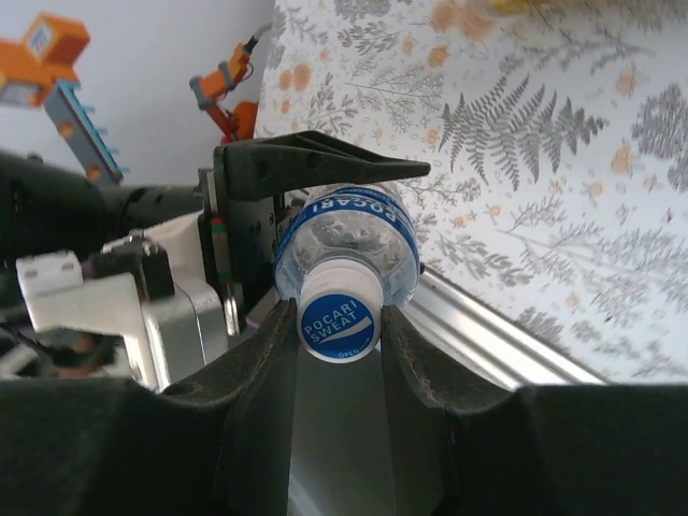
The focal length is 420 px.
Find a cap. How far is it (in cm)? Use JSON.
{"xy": [342, 296], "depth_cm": 13.3}
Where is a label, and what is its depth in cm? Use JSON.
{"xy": [338, 325], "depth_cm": 13.5}
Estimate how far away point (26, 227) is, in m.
0.168
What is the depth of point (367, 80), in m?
0.515
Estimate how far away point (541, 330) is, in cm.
38.6
